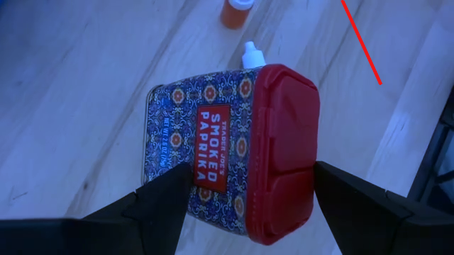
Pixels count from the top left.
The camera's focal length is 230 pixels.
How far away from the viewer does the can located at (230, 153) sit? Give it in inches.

4 in

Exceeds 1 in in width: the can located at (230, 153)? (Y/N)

Y

